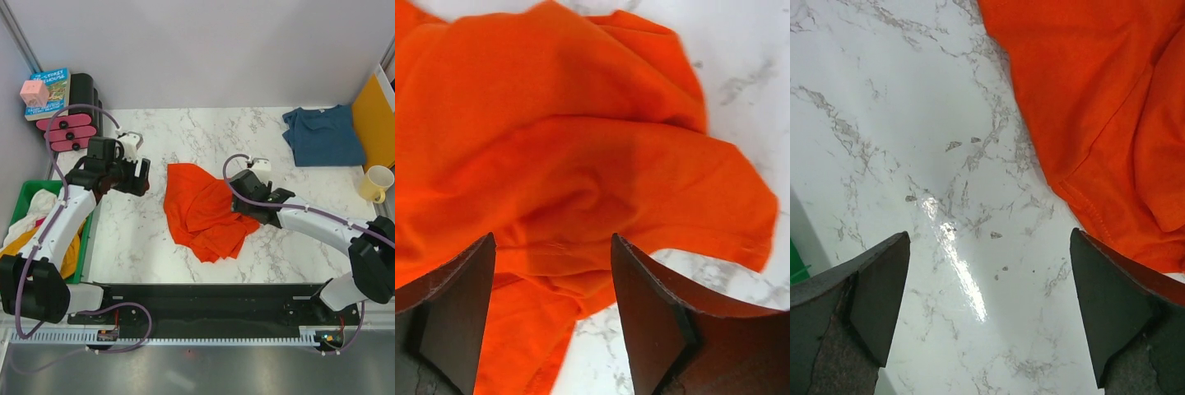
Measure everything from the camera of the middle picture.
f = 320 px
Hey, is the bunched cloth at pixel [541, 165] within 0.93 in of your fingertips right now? no
